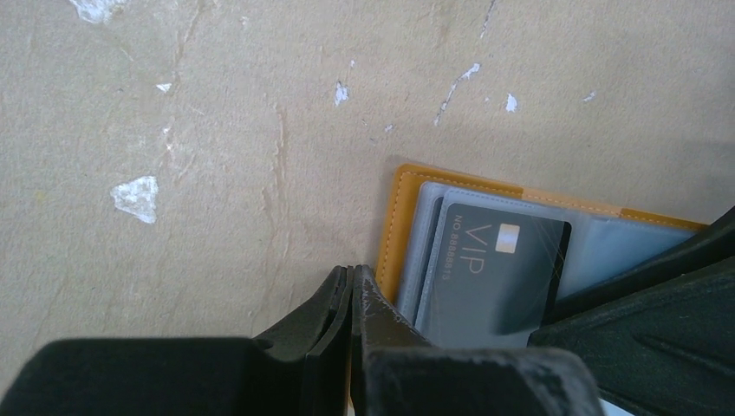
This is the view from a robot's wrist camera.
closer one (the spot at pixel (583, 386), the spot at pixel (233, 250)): the spot at pixel (583, 386)
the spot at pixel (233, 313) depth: 14.7 centimetres
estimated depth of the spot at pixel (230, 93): 13.7 centimetres
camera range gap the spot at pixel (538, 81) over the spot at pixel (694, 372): 4.7 centimetres
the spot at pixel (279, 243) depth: 14.7 centimetres
